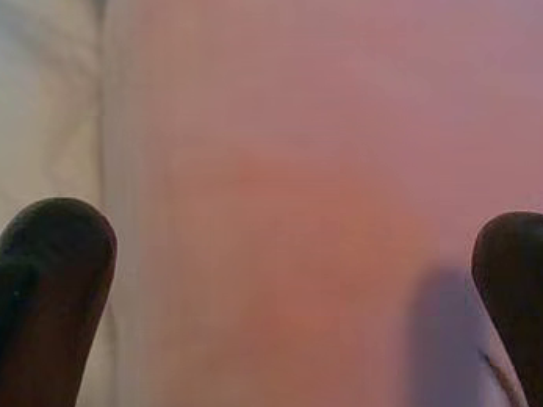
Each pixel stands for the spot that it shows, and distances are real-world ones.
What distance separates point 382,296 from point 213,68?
0.303 feet

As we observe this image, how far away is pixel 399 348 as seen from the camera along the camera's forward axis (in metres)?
0.12

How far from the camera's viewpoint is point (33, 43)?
0.31 meters

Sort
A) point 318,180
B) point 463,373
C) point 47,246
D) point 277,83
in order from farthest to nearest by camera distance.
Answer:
point 277,83 → point 318,180 → point 463,373 → point 47,246

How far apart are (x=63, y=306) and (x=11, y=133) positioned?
216 mm

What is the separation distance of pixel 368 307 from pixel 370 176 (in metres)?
0.03

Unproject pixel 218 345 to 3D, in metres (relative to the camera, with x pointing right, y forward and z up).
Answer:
(-0.011, 0.135, -0.030)

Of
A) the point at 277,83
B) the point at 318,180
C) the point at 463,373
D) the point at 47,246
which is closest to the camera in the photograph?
the point at 47,246

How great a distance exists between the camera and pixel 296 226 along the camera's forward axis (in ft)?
0.46

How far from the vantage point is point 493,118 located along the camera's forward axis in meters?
0.15

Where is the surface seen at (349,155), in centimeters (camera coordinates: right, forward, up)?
(1.8, 14.7, 1.1)

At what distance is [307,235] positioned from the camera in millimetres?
138

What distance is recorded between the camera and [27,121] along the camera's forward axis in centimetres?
28.0

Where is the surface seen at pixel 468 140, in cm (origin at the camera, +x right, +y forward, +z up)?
(4.5, 14.7, 1.4)

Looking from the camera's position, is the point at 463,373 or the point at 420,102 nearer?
the point at 463,373

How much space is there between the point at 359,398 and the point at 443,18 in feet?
0.35

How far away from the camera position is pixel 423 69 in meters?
0.16

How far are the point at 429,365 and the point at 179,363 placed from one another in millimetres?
54

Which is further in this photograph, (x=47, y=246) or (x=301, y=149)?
(x=301, y=149)

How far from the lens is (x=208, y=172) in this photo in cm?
16.4

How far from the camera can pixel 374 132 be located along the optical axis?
15.0 centimetres

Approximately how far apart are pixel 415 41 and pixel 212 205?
6.9 cm

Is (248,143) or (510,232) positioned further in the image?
(248,143)
